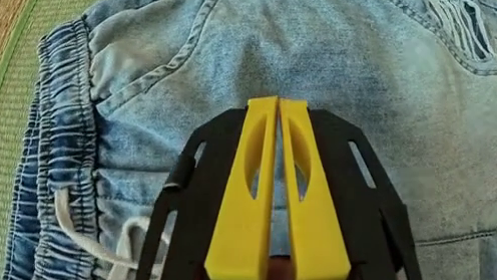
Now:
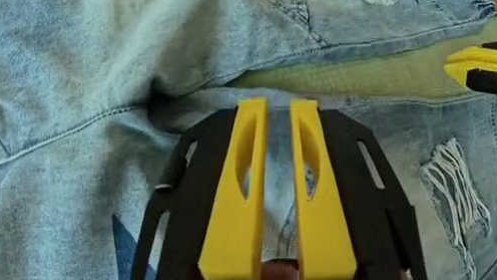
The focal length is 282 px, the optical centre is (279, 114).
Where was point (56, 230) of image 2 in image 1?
out of view
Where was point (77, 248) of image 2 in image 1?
out of view
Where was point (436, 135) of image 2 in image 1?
out of view
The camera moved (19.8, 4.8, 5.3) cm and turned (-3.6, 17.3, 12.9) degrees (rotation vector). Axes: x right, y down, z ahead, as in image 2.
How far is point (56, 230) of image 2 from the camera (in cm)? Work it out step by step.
Same point in image 1: out of view, so can't triangulate
Estimated depth ≈ 13.4 cm
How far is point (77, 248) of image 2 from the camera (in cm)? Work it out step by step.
Same point in image 1: out of view, so can't triangulate
Estimated depth ≈ 13.6 cm
